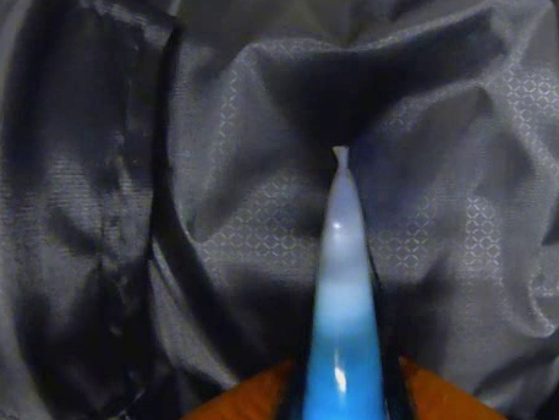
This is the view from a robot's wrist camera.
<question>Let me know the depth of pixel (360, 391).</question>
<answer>4.5 inches.</answer>
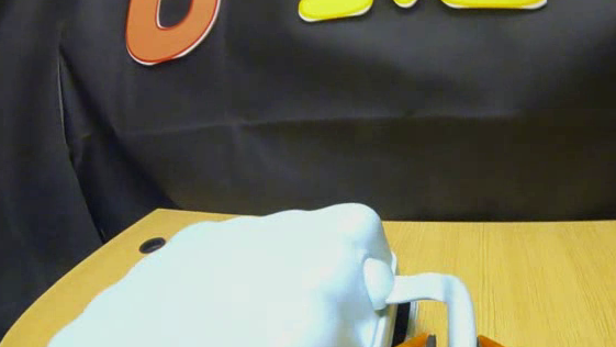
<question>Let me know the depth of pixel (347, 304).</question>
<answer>6.2 inches.</answer>
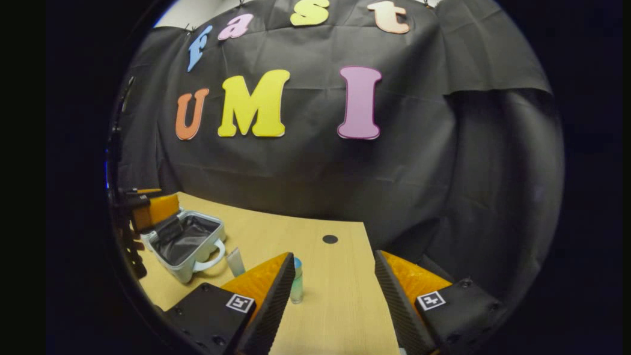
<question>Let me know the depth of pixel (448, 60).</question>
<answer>22.3 inches.</answer>
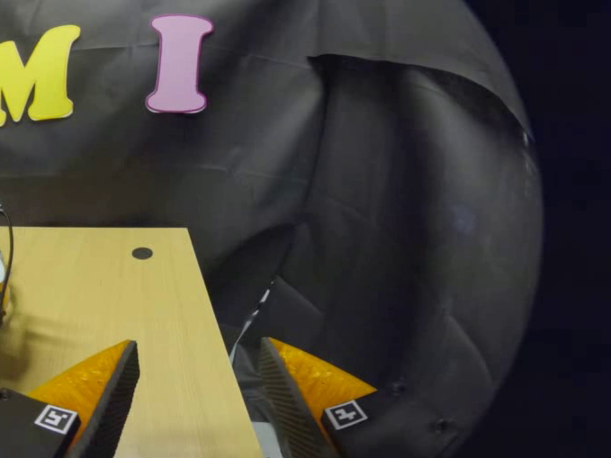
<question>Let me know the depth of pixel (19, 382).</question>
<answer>8.0 inches.</answer>
